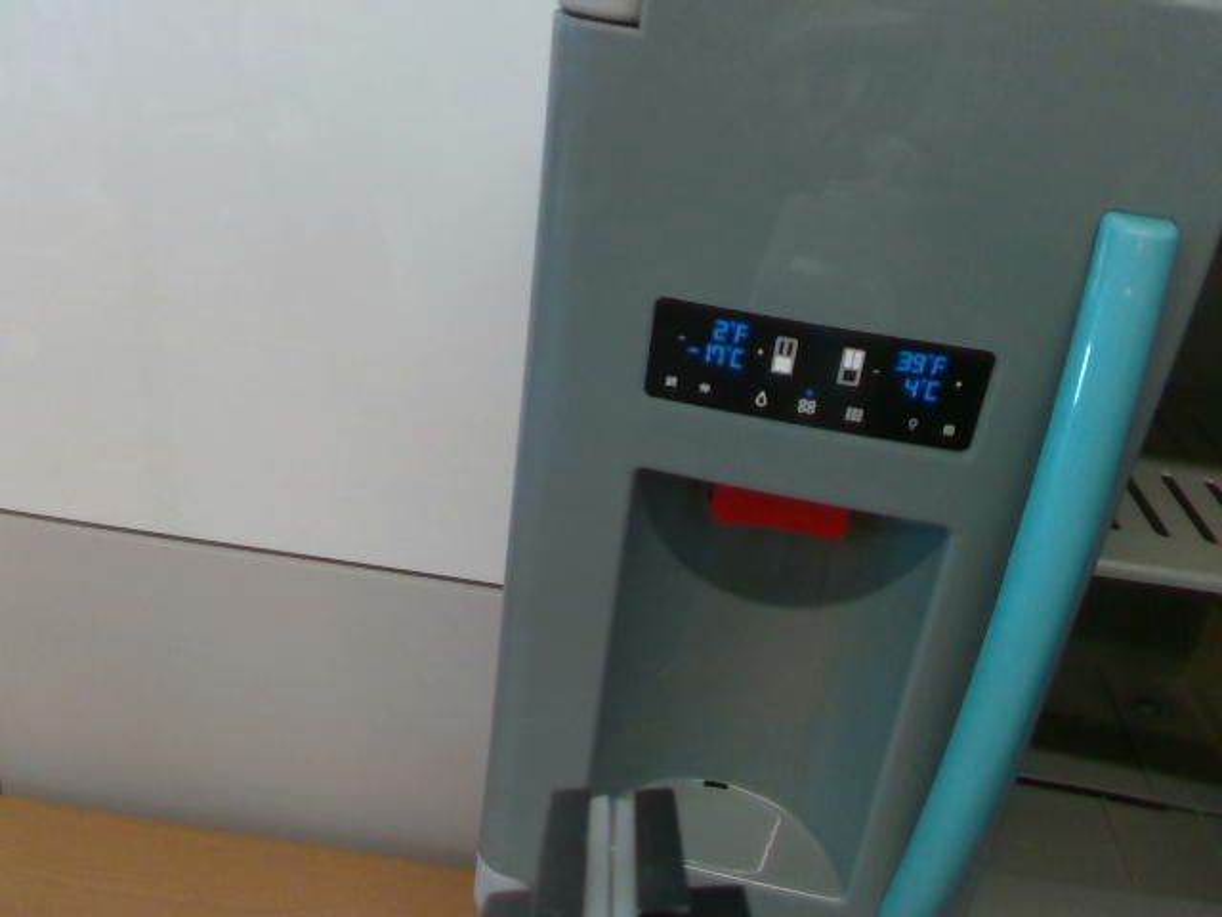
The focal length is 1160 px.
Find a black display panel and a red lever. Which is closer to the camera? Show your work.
Black display panel: pixel (821, 371), depth ≈ 28.9 cm
Red lever: pixel (776, 511), depth ≈ 32.4 cm
Compare the depths: 28.9 < 32.4
Closer: black display panel
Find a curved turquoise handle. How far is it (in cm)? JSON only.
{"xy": [1060, 574], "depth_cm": 28.8}
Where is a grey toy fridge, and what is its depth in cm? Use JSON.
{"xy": [839, 211], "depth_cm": 27.1}
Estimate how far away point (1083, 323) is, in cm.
27.1
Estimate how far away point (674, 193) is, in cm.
27.3
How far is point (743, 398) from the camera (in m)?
0.294
